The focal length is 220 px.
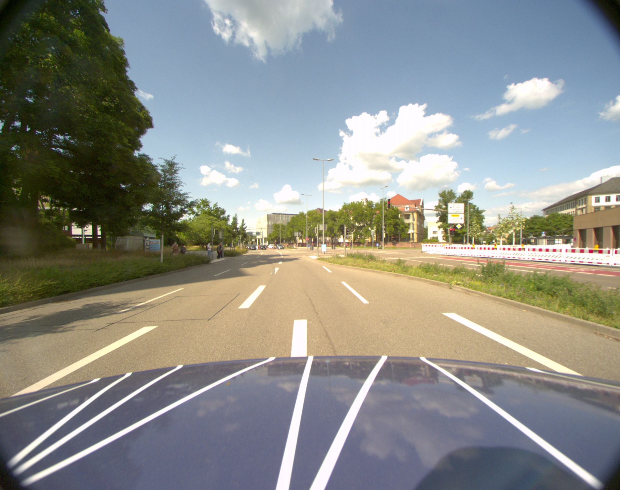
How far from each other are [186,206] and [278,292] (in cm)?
1002

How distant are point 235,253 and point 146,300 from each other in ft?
72.4

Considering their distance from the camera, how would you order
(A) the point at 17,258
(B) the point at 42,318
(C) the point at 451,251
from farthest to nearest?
(C) the point at 451,251 → (A) the point at 17,258 → (B) the point at 42,318

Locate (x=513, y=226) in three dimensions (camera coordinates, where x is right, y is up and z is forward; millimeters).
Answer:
(22493, 2346, 24239)

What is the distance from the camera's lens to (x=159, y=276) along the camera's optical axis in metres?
11.6

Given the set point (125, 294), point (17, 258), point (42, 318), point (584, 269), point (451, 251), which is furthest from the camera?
point (451, 251)

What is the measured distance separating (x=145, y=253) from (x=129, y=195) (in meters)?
9.49

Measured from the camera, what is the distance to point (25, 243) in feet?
53.3

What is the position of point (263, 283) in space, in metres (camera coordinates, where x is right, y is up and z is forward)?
(-2.08, -1.55, 9.46)

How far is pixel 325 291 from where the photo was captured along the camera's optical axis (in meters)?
7.46

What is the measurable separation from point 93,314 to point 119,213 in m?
13.4

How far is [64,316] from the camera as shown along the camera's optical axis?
555 cm

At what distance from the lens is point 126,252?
24.3 m

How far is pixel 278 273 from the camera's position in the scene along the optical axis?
40.9 ft

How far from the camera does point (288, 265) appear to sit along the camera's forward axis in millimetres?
16616

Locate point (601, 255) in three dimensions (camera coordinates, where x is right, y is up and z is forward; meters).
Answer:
(17.06, -0.45, 12.78)

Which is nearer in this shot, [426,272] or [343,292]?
[343,292]

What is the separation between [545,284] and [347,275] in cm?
675

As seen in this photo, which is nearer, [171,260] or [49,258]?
[171,260]

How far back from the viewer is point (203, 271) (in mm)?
14336

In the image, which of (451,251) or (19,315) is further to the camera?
(451,251)

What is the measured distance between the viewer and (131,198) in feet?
48.9

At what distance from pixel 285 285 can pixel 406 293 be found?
14.8 ft
